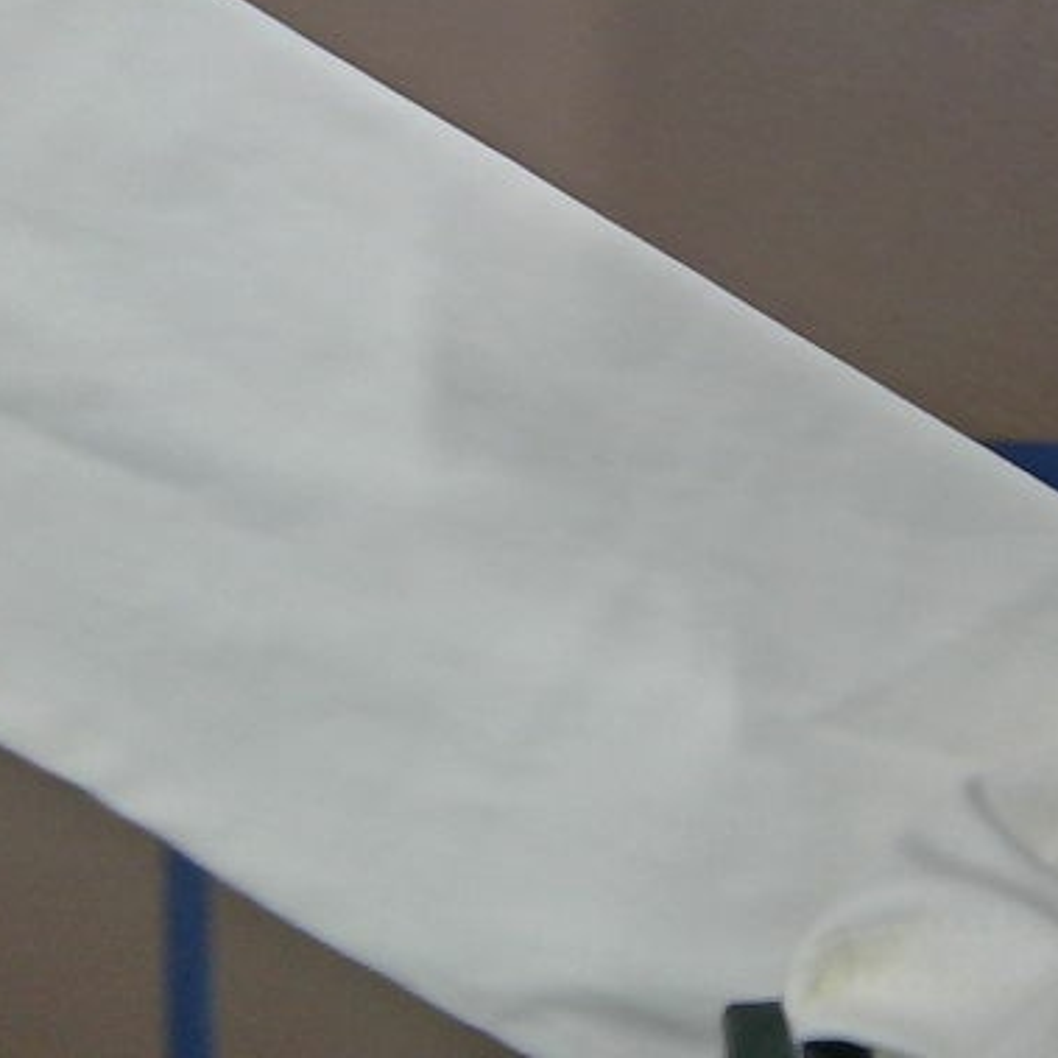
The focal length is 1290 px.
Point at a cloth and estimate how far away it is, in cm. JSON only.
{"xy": [255, 456], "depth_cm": 23.6}
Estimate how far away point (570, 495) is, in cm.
22.5
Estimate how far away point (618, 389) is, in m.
0.224
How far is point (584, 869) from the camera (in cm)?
22.3
